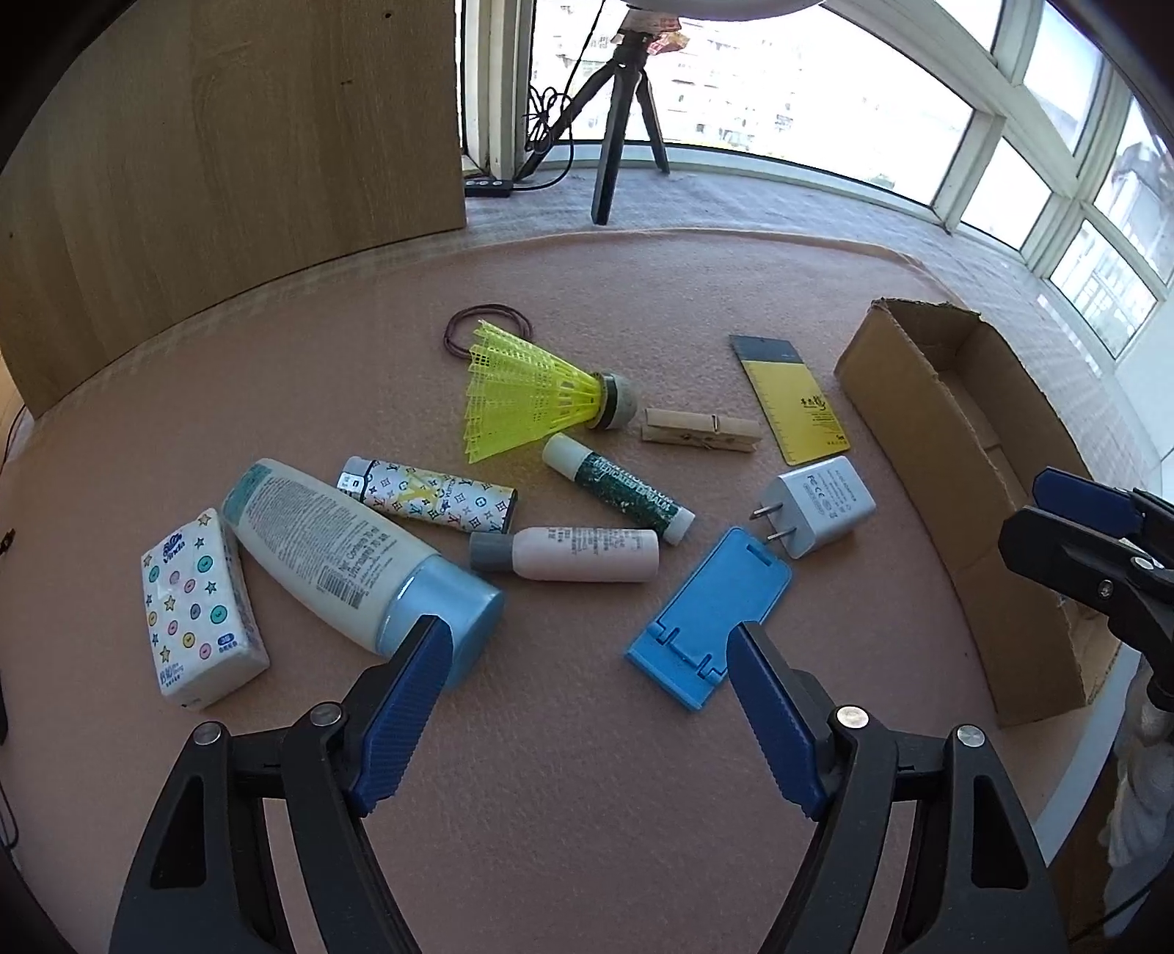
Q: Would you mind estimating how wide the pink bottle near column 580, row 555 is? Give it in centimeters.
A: approx. 2.0 centimeters
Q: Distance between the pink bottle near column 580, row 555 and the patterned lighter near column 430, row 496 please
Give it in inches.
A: approx. 2.7 inches
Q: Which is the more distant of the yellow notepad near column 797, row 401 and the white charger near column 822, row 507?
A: the yellow notepad
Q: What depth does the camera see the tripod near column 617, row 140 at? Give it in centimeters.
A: approx. 29.5 centimeters
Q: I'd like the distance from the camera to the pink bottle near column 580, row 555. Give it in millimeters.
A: approx. 165 millimeters
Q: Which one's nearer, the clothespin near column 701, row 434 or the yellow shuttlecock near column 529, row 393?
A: the yellow shuttlecock
